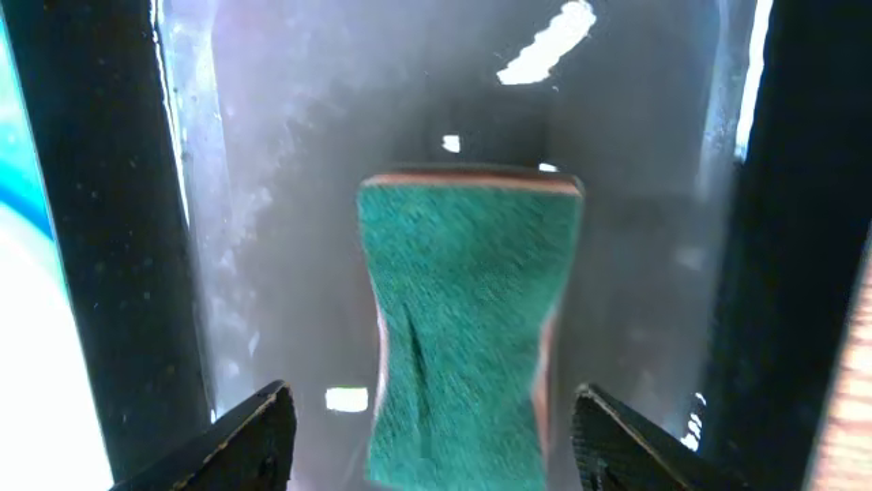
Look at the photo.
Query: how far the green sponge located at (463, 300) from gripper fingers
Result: Roughly 1.1 inches.
